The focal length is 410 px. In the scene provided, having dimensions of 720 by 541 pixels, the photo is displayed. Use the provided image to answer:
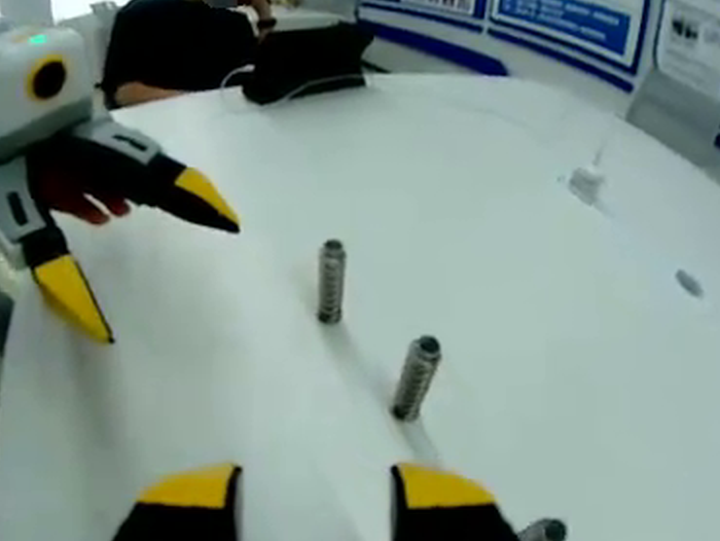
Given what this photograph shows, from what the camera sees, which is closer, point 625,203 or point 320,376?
point 320,376

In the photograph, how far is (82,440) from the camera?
0.172m

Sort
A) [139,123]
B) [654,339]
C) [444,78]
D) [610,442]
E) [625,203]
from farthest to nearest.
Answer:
[444,78]
[139,123]
[625,203]
[654,339]
[610,442]

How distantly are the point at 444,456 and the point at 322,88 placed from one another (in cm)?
61.9

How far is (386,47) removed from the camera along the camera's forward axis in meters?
3.524

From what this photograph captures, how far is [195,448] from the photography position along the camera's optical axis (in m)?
0.183

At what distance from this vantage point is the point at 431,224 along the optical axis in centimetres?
35.8

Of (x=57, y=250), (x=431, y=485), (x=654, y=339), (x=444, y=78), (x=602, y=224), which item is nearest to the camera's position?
(x=431, y=485)

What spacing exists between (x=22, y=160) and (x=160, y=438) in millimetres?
173

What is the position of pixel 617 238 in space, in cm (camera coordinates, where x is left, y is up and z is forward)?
(-28.1, 3.5, 38.1)

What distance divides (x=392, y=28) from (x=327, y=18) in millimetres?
1737

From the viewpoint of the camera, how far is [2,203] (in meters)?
0.147

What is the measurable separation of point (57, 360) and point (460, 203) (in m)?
0.368

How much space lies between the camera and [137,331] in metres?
0.237

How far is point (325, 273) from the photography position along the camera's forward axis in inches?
9.27

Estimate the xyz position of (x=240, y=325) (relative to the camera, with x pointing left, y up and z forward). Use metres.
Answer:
(0.076, -0.035, 0.251)

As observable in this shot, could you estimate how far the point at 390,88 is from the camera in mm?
704

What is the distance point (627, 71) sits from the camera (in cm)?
164.8

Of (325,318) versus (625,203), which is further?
(625,203)

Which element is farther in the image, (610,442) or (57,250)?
(610,442)

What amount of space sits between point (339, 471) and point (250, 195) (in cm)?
27.1

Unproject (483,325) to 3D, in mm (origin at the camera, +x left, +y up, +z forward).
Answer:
(-85, -37, 270)

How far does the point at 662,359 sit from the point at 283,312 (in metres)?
0.294
